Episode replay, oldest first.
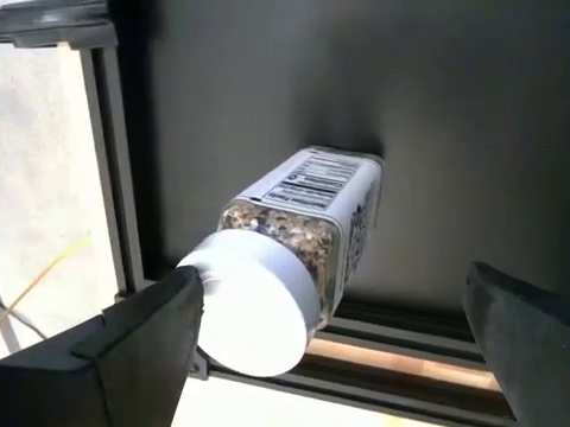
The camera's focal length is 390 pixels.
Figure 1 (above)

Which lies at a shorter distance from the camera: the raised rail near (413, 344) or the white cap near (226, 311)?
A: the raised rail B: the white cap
B: the white cap
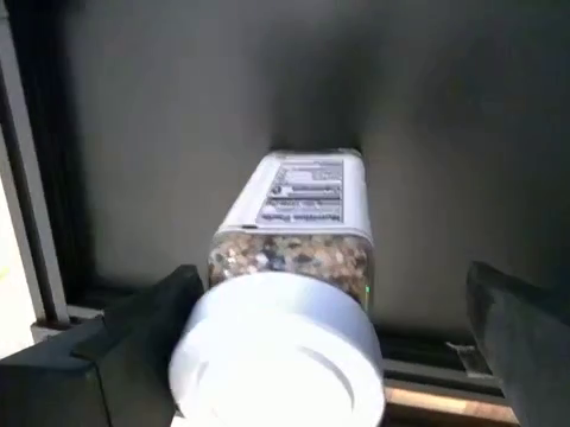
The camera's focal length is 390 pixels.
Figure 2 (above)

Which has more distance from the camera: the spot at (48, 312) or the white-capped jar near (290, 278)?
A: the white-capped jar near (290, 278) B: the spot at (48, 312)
B: the spot at (48, 312)
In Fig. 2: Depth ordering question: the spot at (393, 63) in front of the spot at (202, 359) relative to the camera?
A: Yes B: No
B: No
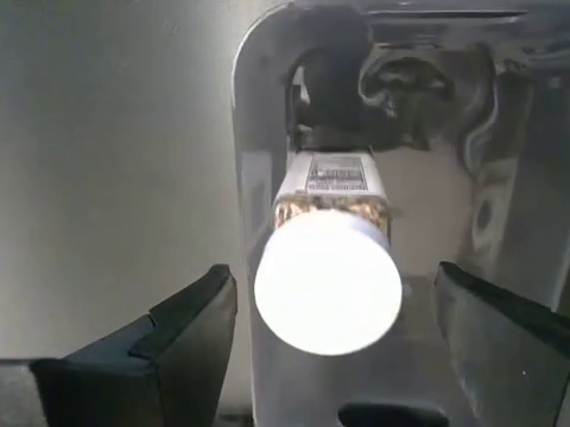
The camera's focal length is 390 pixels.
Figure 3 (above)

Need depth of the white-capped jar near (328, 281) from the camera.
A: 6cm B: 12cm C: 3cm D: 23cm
B: 12cm
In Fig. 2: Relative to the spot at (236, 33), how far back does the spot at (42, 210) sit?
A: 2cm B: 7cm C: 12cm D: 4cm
D: 4cm
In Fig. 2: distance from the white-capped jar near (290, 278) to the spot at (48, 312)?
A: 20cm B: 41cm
A: 20cm
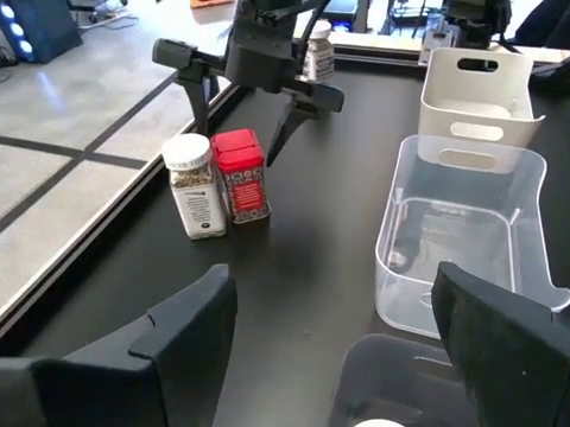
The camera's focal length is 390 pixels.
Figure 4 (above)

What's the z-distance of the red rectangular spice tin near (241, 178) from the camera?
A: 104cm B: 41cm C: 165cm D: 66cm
B: 41cm
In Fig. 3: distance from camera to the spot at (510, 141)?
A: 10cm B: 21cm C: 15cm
B: 21cm
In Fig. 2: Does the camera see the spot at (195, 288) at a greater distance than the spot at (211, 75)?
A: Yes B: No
B: No
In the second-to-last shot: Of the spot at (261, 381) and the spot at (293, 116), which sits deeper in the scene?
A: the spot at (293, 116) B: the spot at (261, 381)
B: the spot at (261, 381)
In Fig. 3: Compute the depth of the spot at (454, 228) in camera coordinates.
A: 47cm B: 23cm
B: 23cm
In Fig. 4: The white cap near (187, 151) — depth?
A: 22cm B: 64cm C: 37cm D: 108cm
C: 37cm
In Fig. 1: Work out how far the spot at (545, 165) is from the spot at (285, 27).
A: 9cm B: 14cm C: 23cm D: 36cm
B: 14cm
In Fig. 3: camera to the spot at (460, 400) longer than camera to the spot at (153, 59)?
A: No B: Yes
B: Yes
